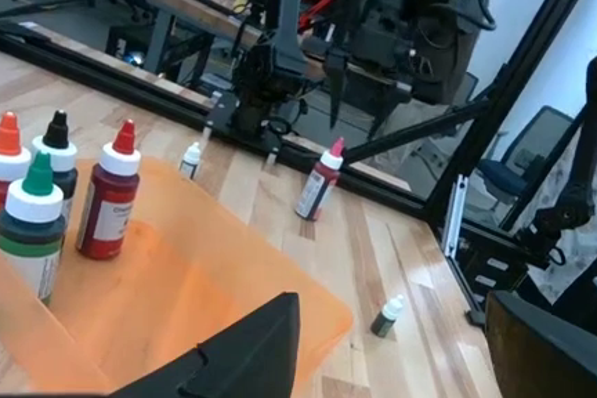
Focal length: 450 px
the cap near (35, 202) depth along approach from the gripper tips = 15.5 cm
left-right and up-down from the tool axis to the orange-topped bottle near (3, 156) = 23.2 cm to the left, 0.8 cm up
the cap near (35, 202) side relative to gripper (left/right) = left
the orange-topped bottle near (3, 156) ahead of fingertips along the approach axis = 18.2 cm
